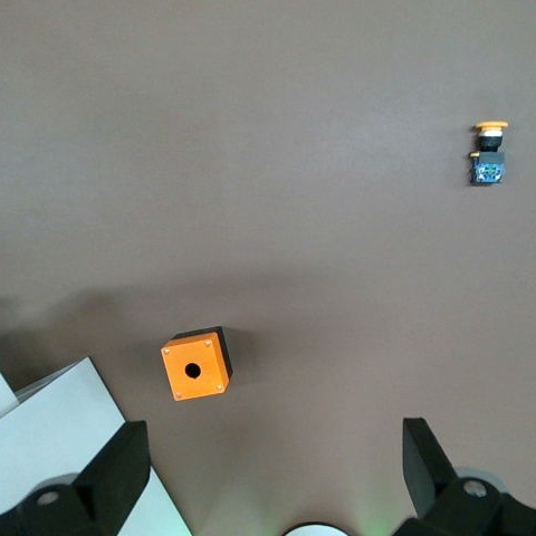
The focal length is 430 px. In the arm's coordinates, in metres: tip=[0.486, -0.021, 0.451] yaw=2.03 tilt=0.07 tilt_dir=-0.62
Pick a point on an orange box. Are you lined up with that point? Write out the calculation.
Orange box: at (195, 357)
Going straight down, the gripper lands at: (314, 263)
Error right in the picture ~ -0.159 m
Error up in the picture ~ -0.119 m
Picture right, in the arm's axes = (cos(yaw), sin(yaw)) = (cos(2.03), sin(2.03)) = (-0.443, 0.896)
Picture up, in the arm's axes = (-sin(yaw), cos(yaw)) = (-0.896, -0.443)
Move = error right * picture right + error up * picture up = -0.159 * (-0.443, 0.896) + (-0.119) * (-0.896, -0.443) = (0.177, -0.090) m
Goal = tip + move = (0.486, -0.021) + (0.177, -0.090) = (0.663, -0.111) m
Distance to move = sqrt(0.177**2 + (-0.090)**2) = 0.199 m
Lined up (within 0.02 m)? 0.199 >= 0.02, so no
